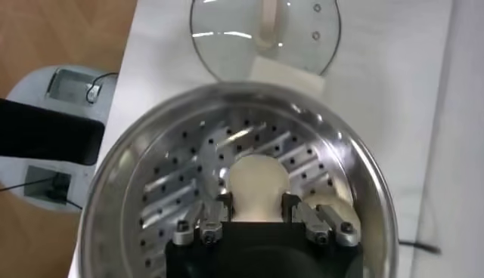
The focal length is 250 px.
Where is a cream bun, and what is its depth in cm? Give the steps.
Location: (259, 186)
Edges: (228, 188), (288, 188)
Span in pixels = 288 − 228 = 60 px
Physical span ≈ 5.5 cm
Distance from the camera = focal length × physical span ÷ span in pixels = 250 × 5.5 ÷ 60 = 22.9 cm
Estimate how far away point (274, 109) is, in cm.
26.4
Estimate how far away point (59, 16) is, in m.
1.267
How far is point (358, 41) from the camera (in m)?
0.472
